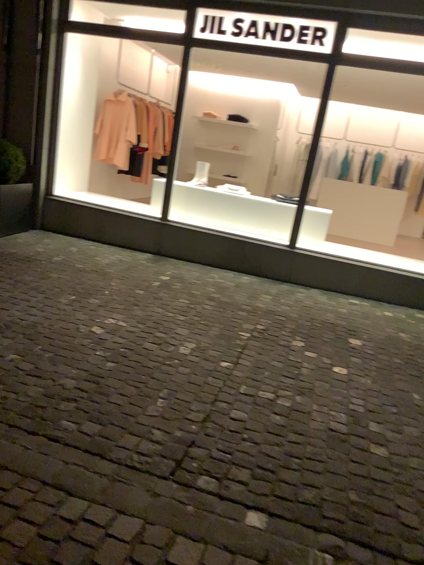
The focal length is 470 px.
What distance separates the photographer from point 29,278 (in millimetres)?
4047

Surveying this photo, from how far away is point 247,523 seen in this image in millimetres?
1787

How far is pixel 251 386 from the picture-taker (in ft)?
9.30

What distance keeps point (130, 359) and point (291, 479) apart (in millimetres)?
1258

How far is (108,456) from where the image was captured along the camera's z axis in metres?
2.04

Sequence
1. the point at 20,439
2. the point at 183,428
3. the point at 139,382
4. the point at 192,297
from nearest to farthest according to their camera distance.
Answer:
the point at 20,439
the point at 183,428
the point at 139,382
the point at 192,297

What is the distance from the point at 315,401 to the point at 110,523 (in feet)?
4.79

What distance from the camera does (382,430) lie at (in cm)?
255

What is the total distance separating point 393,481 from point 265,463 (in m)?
0.60

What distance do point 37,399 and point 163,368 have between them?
2.55 feet

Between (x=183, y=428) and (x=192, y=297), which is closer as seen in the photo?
(x=183, y=428)

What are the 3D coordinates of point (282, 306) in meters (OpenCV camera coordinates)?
(0.66, 0.28, 4.34)

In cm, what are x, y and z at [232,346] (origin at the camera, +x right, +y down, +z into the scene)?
(15, 50, 334)

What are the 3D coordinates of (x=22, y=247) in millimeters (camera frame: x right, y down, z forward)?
(-2008, -309, 4949)

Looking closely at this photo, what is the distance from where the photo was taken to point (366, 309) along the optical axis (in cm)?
465

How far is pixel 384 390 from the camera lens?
3.00m

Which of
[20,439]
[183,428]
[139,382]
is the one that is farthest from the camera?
[139,382]

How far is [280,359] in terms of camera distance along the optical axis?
10.7ft

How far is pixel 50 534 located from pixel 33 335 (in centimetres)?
163

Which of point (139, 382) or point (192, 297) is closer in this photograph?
point (139, 382)

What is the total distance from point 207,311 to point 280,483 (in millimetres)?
2007

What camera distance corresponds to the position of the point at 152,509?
1790 mm
